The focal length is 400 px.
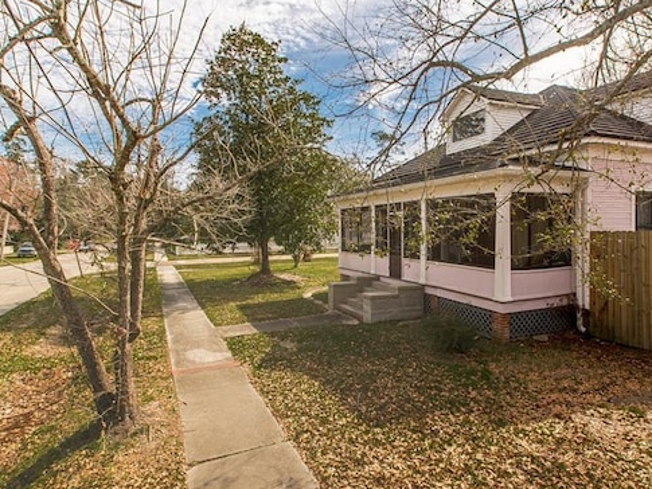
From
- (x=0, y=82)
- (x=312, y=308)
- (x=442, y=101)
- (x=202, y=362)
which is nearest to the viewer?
(x=0, y=82)

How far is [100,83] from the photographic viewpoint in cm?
326

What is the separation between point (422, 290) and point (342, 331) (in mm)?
2500

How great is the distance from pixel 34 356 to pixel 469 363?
7.95m

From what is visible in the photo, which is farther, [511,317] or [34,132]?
[511,317]

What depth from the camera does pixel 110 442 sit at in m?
4.35

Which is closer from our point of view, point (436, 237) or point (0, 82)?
point (0, 82)

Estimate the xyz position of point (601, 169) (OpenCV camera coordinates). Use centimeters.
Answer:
(582, -157, 811)

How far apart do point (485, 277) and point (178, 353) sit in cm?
618

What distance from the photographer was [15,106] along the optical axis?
3.32 meters

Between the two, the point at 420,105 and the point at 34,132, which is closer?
the point at 34,132

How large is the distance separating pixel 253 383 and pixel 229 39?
44.6ft

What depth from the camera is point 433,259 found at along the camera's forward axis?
32.0 feet

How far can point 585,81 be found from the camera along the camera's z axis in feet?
15.5

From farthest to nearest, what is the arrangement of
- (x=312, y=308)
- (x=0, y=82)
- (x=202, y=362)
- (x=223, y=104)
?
(x=223, y=104) → (x=312, y=308) → (x=202, y=362) → (x=0, y=82)

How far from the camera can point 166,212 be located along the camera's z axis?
4.35 m

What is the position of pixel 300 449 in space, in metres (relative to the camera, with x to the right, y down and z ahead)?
(-0.25, 2.12, 4.17)

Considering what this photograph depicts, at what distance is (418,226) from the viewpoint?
14.5 feet

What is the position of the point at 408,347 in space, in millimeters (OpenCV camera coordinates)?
(1564, 1941, 7489)

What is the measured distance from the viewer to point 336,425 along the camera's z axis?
467 cm

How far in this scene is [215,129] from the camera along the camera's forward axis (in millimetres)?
3779

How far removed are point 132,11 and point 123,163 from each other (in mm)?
1243

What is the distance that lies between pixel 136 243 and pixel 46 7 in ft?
7.21
